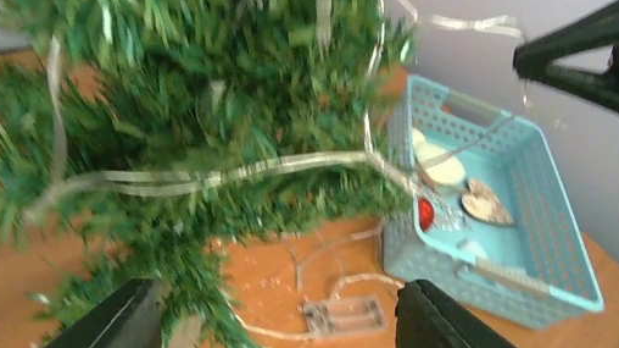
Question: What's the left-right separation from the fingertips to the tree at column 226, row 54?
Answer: Left 2.0 centimeters

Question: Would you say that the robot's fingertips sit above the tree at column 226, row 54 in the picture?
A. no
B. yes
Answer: A. no

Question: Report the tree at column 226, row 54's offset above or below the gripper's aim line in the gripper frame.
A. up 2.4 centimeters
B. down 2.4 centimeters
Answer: A. up 2.4 centimeters

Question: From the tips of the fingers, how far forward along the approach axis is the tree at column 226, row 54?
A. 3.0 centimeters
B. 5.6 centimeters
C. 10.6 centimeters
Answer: C. 10.6 centimeters

